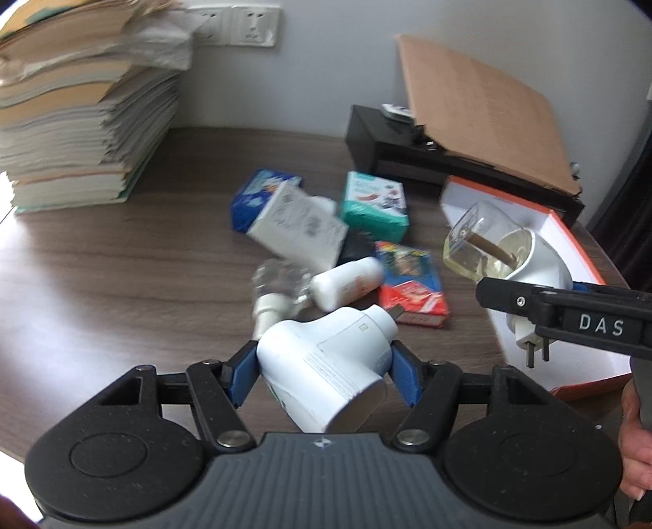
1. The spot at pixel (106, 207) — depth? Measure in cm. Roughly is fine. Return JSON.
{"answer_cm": 31}
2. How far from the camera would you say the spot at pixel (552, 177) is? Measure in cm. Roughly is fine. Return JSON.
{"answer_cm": 42}
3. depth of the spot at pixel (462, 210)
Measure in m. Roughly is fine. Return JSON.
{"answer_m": 0.44}
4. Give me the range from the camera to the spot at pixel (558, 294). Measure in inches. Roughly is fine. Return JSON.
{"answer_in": 4}
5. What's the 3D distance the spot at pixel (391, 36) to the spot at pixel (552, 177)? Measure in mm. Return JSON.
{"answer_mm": 388}
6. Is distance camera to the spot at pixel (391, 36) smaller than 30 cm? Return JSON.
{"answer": false}
